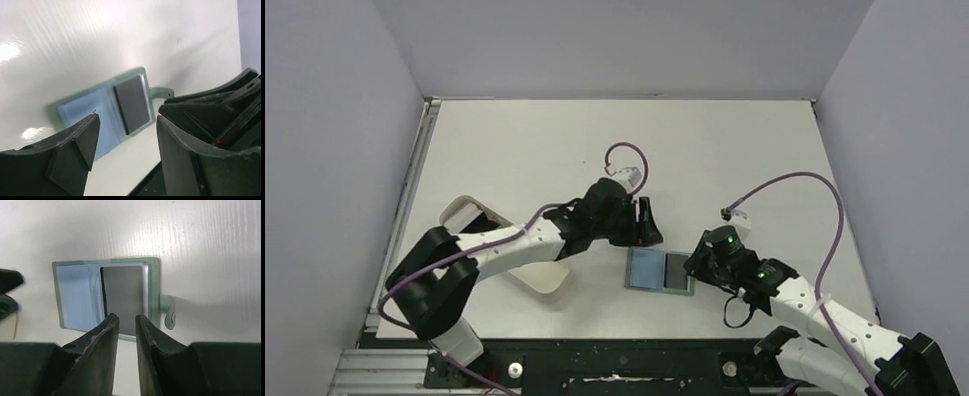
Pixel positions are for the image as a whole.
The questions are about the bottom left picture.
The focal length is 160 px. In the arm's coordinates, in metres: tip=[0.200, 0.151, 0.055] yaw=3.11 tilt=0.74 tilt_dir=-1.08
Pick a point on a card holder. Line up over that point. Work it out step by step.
Card holder: at (75, 296)
Where the gripper would land: (142, 305)
Offset right in the image ~ -0.101 m
Offset up in the image ~ 0.000 m
Image right, in the arm's axes = (cos(yaw), sin(yaw)) = (cos(3.11), sin(3.11)) = (-1.000, 0.032)
Image up, in the arm's axes = (-sin(yaw), cos(yaw)) = (-0.032, -1.000)
Move = offset right * image right + offset up * image up = -0.101 * (-1.000, 0.032) + 0.000 * (-0.032, -1.000) = (0.101, -0.003) m
Target = tip + move = (0.200, 0.151) + (0.101, -0.003) = (0.301, 0.148) m
Distance to move = sqrt(0.101**2 + (-0.003)**2) = 0.101 m
Lined up to begin with (within 0.02 m)? 0.101 >= 0.02, so no
